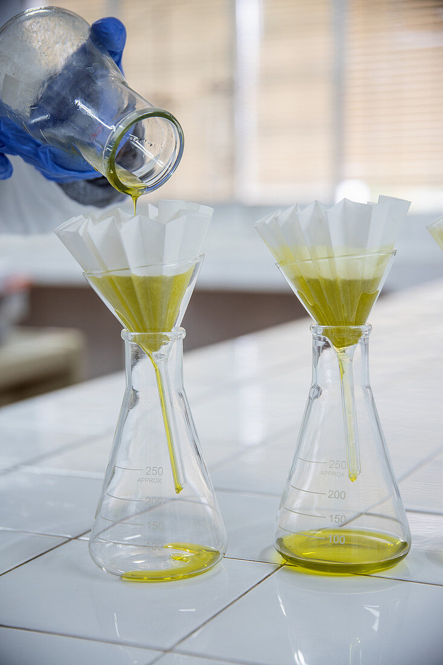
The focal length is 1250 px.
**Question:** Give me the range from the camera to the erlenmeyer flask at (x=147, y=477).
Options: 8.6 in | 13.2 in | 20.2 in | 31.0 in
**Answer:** 31.0 in

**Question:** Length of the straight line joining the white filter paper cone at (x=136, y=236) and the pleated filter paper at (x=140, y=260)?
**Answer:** 0.6 in.

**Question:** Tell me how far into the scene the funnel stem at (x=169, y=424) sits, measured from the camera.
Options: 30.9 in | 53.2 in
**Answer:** 30.9 in

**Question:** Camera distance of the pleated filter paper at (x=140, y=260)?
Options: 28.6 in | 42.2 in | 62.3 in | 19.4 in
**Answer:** 28.6 in

